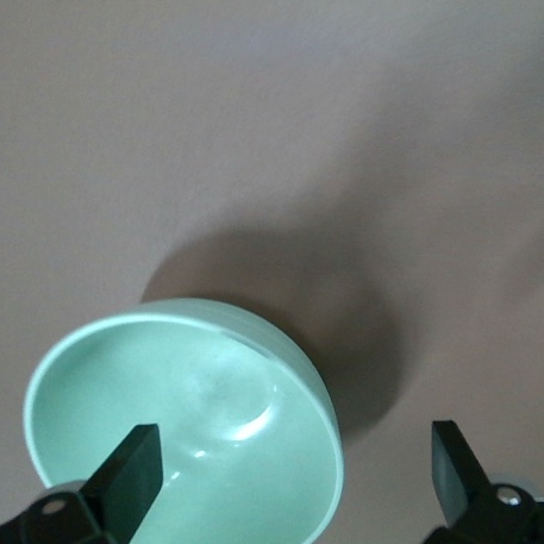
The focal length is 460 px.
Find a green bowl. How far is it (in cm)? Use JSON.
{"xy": [235, 395], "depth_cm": 22.1}
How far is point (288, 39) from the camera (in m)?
0.181
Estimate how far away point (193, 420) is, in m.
0.223
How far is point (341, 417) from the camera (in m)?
0.235
